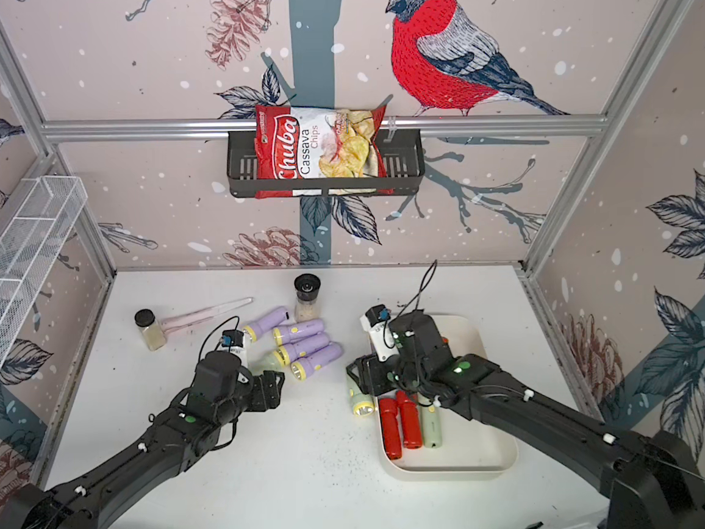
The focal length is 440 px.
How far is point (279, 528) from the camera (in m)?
0.813
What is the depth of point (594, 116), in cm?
93.7
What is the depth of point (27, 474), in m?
0.917
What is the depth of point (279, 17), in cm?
82.2
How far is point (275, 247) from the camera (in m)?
1.233
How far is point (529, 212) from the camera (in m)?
1.139
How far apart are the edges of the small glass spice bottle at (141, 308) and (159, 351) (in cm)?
11.9
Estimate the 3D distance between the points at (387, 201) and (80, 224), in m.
0.783
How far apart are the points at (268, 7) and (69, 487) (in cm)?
83.6
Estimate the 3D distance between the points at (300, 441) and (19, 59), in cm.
92.6
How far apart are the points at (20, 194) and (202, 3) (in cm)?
50.4
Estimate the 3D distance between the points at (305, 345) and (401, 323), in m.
0.402
